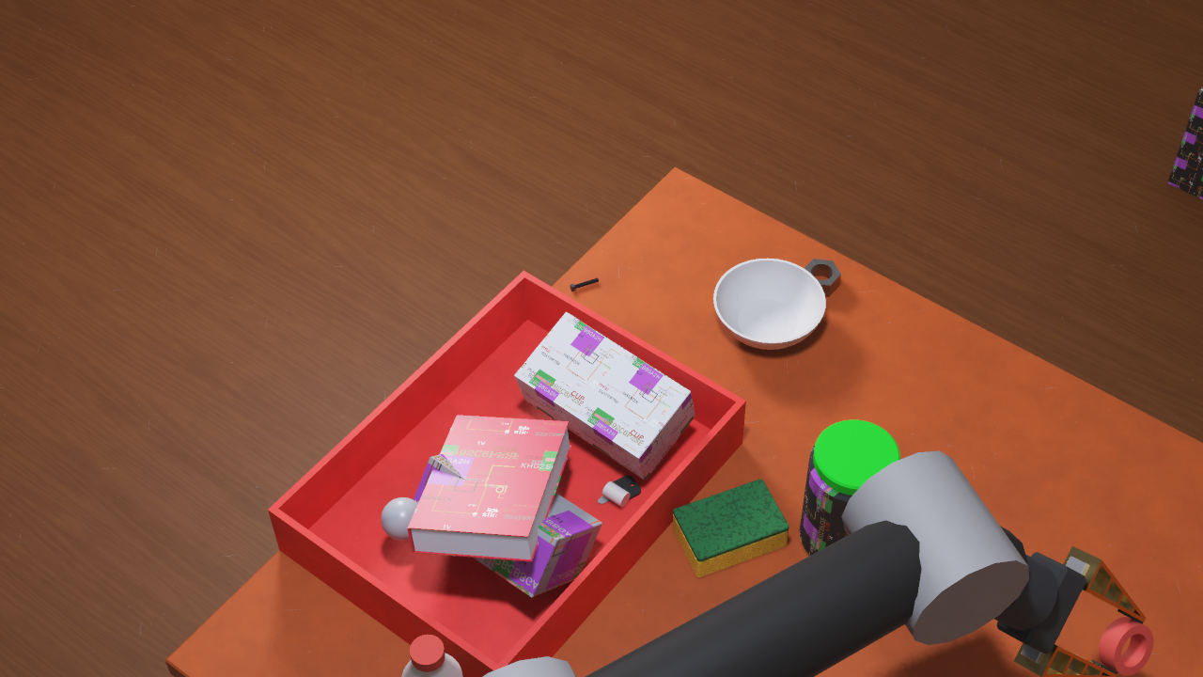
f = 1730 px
What's the distance from my viewpoint to the book at (492, 489)? Roughly is fine.

1.7 m

What's the z-distance of the cap at (616, 494) from the camera? Roughly is fine.

1.8 m

What's the depth of the point at (447, 407) in this frame? Roughly is fine.

1.9 m

